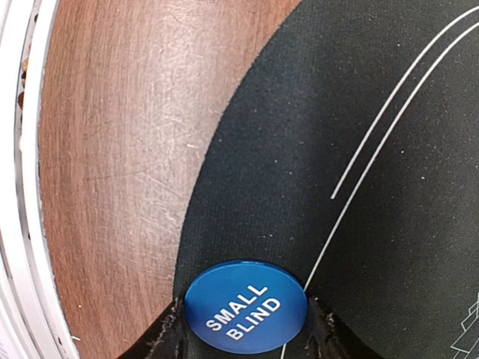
fingertip move to the blue button disc at (247,306) ... left: 0.0 cm, up: 0.8 cm, back: 0.2 cm
